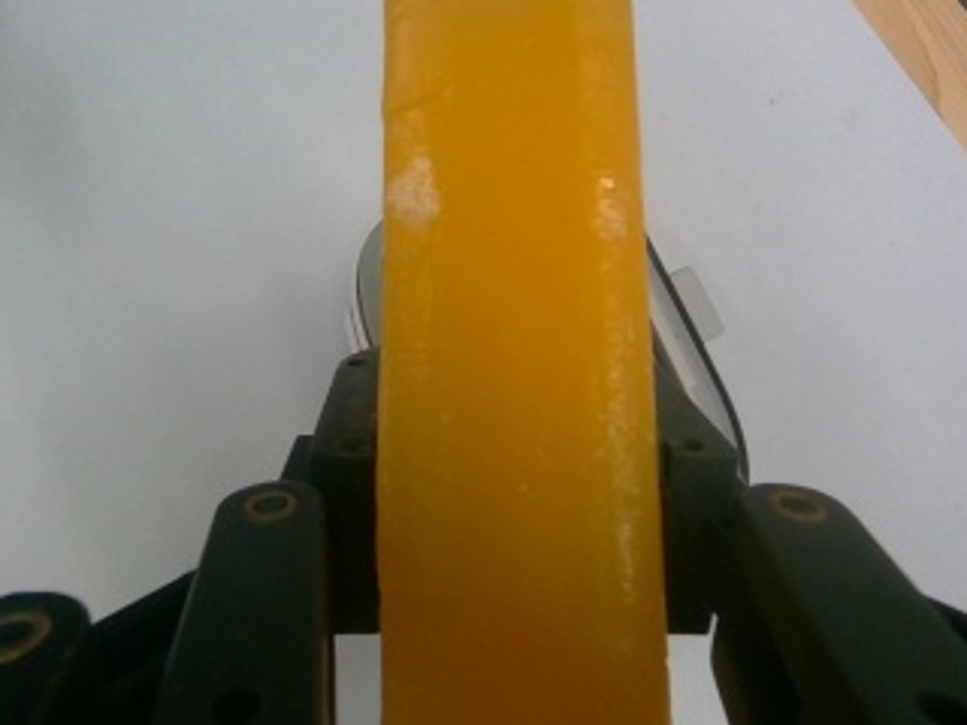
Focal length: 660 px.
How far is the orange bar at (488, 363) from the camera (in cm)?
7.3
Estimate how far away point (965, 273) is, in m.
0.239
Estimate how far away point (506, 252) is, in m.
0.072
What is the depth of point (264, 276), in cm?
23.9
